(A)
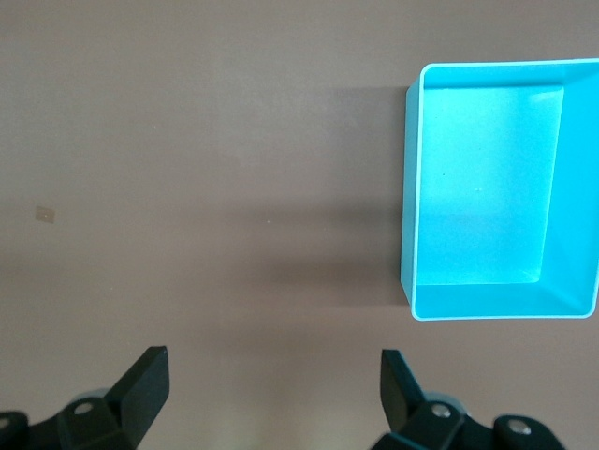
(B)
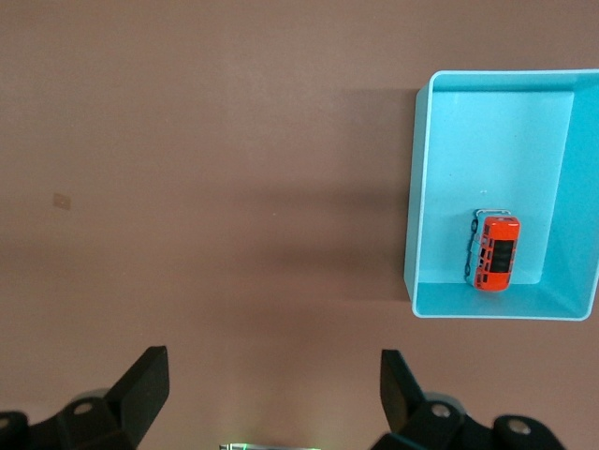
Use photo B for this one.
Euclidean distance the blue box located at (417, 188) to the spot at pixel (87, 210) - 521 mm
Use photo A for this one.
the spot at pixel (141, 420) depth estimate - 125 mm
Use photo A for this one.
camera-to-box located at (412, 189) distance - 479 mm
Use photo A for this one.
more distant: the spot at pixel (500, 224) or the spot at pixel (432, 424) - the spot at pixel (500, 224)
